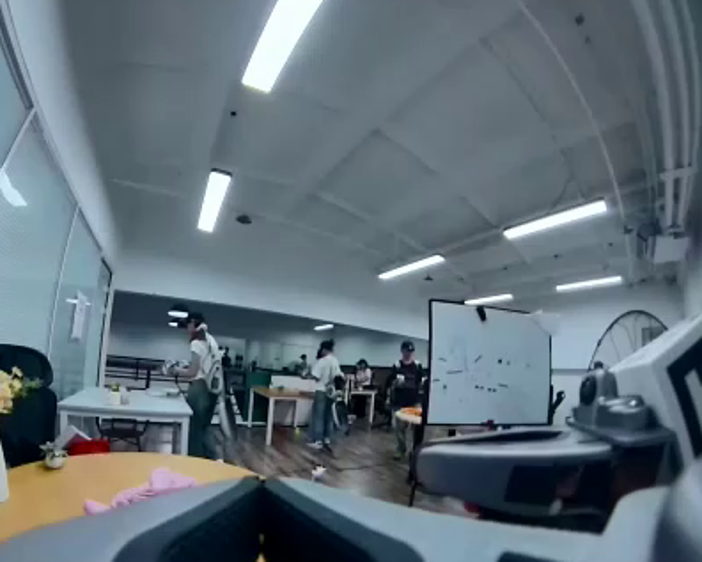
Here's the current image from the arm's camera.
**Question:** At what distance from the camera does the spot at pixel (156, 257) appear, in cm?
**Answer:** 349.2

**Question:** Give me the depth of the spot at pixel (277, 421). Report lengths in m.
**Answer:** 3.928

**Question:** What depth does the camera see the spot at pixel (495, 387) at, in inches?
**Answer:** 76.0

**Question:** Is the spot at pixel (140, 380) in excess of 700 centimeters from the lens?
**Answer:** No.

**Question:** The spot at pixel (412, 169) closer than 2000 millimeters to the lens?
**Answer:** No.

